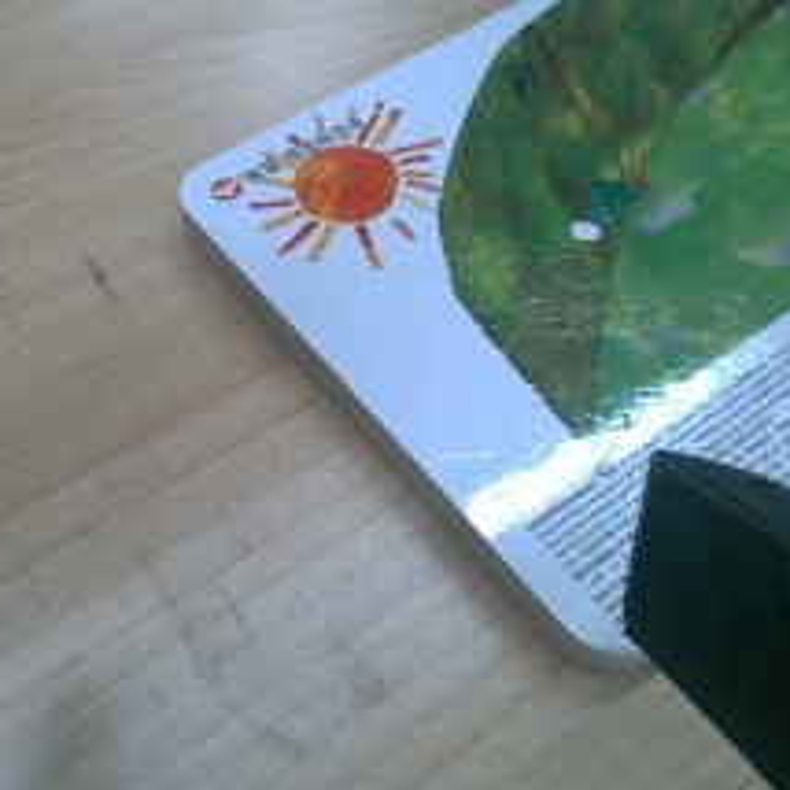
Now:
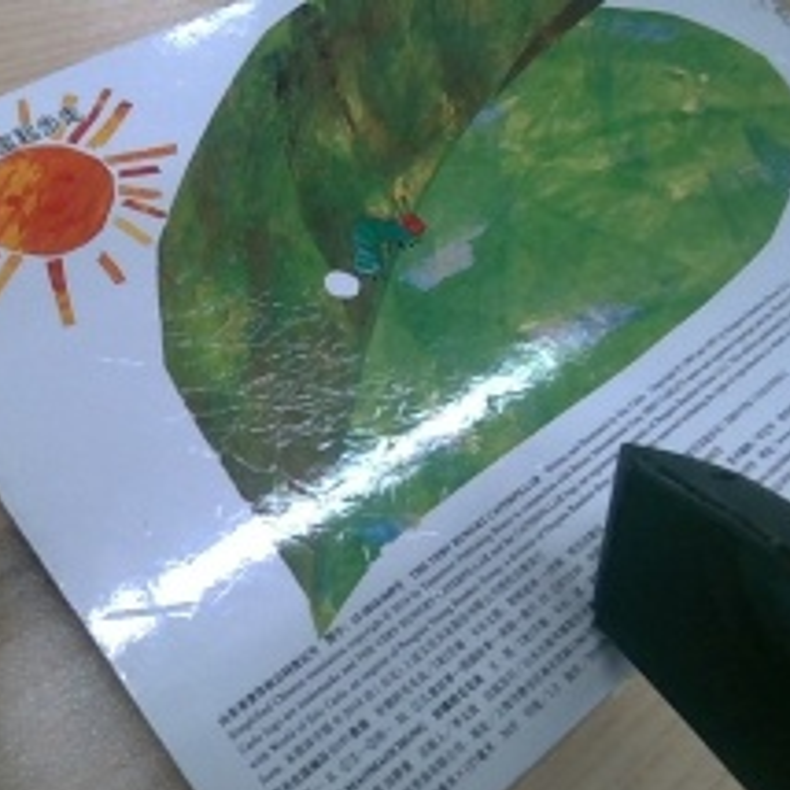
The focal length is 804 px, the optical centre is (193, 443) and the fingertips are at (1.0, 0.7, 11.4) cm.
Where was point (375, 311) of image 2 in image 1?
[616, 249]
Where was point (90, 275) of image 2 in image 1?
[388, 234]
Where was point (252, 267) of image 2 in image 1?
[513, 223]
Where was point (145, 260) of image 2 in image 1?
[429, 222]
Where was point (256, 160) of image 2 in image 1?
[505, 145]
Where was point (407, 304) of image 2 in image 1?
[642, 243]
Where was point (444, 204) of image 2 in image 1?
[665, 167]
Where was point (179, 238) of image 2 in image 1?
[452, 205]
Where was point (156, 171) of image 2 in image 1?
[428, 158]
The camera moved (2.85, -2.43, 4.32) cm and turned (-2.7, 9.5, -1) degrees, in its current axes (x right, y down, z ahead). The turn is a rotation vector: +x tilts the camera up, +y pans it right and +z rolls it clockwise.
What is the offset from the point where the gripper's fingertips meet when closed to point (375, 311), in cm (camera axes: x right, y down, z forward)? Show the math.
Match in image 1: (616, 249)
Lens distortion: small
Without the rotation = (616, 249) rotated by (2.7, -9.5, 1) degrees = (465, 229)
Disparity in x = 465 - 375 = 90 px
Pixels from centre = 465 - 193 = 272 px
Depth = (focal length * move right - pixels from centre * move ahead) / disparity = (804 * 2.85 - 272 * 4.32) / 90 = (2291.4 - 1175.04) / 90 = 1116.36 / 90 = 12.4 cm
Right of the camera = (x - centre x) * depth / focal length = (375 - 193) * 12.4 / 804 = 2.8 cm
Down from the camera = (y - centre y) * depth / focal length = (311 - 443) * 12.4 / 804 = -2.0 cm
Offset = (right, down, depth) - fingertips = (2.8, -2.0, 12.4) - (1.0, 0.7, 11.4) = (1.8, -2.7, 1.0) cm
Would the fingertips close on that exact spot? no
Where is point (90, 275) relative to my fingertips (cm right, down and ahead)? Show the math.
Match in image 1: (388, 234)
Lens distortion: small
Without the rotation = (388, 234) rotated by (2.7, -9.5, 1) degrees = (257, 201)
Disparity in x = 257 - 90 = 167 px
Pixels from centre = 257 - 193 = 64 px
Depth = (focal length * move right - pixels from centre * move ahead) / disparity = (804 * 2.85 - 64 * 4.32) / 167 = (2291.4 - 276.48) / 167 = 2014.92 / 167 = 12.1 cm
Right of the camera = (x - centre x) * depth / focal length = (90 - 193) * 12.1 / 804 = -1.6 cm
Down from the camera = (y - centre y) * depth / focal length = (275 - 443) * 12.1 / 804 = -2.5 cm
Offset = (right, down, depth) - fingertips = (-1.6, -2.5, 12.1) - (1.0, 0.7, 11.4) = (-2.6, -3.2, 0.7) cm
Would the fingertips close on that exact spot? no
